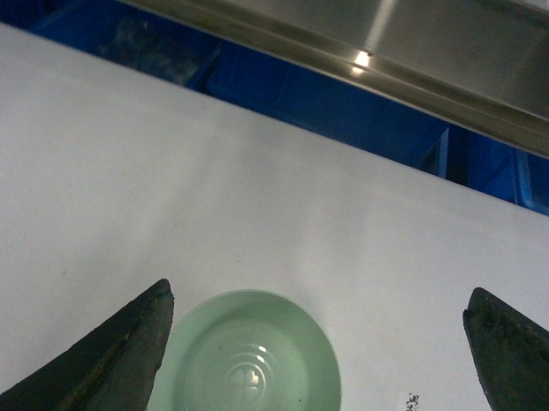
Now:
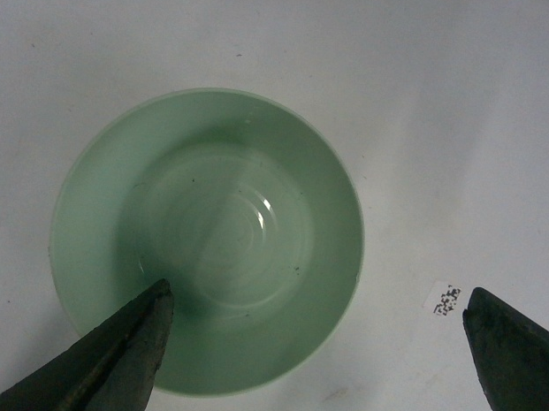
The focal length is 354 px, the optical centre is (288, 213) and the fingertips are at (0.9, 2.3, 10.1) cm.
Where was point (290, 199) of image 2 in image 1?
[286, 349]
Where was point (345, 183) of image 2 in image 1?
[320, 332]
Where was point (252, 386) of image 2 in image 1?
out of view
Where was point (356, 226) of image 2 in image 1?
[333, 360]
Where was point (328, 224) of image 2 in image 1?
[315, 362]
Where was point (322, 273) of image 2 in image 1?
[318, 400]
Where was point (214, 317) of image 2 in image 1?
out of view
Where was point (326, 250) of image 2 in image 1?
[318, 382]
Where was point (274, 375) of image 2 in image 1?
out of view
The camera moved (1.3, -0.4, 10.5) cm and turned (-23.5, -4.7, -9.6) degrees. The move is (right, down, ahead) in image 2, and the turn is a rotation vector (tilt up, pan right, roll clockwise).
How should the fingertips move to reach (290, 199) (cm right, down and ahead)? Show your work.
In image 1: (286, 349)
Lens distortion: small
Without the rotation = (286, 349) rotated by (23.5, 4.7, 9.6) degrees = (305, 199)
Disparity in x = 305 - 290 = 15 px
Pixels from centre = 305 - 288 = 17 px
Depth = (focal length · move right - pixels from centre · move ahead) / disparity = (354 · 1.3 - 17 · 10.5) / 15 = (460.2 - 178.5) / 15 = 281.7 / 15 = 18.8 cm
Right of the camera = (x - centre x) · depth / focal length = (290 - 288) · 18.8 / 354 = 0.1 cm
Down from the camera = (y - centre y) · depth / focal length = (199 - 213) · 18.8 / 354 = -0.7 cm
From the fingertips = (right, down, depth) - fingertips = (0.1, -0.7, 18.8) - (0.9, 2.3, 10.1) = (-0.8, -3.0, 8.7) cm
Between the fingers? no
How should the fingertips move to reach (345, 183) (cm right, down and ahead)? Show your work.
In image 1: (320, 332)
Lens distortion: small
Without the rotation = (320, 332) rotated by (23.5, 4.7, 9.6) degrees = (340, 189)
Disparity in y = 189 - 183 = 6 px, too small to triangulate
Depth by eye ≈ 15.8 cm
Right of the camera = (x - centre x) · depth / focal length = (345 - 288) · 15.8 / 354 = 2.5 cm
Down from the camera = (y - centre y) · depth / focal length = (183 - 213) · 15.8 / 354 = -1.3 cm
From the fingertips = (right, down, depth) - fingertips = (2.5, -1.3, 15.8) - (0.9, 2.3, 10.1) = (1.6, -3.6, 5.7) cm
Between the fingers? no
